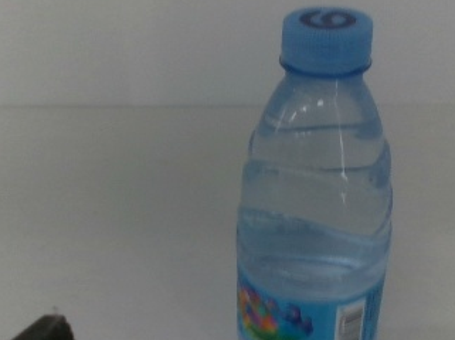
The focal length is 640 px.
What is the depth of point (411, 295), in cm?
36.1
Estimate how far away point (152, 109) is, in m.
0.564
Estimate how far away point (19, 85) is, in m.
0.548
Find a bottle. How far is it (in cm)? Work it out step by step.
Position in the image: (315, 208)
Opposite edges: (240, 201), (391, 201)
Size in the image = 391 − 240 = 151 px
True size ≈ 6.3 cm
Depth = focal length × true size / size in the image = 640 × 6.3 / 151 = 26.7 cm
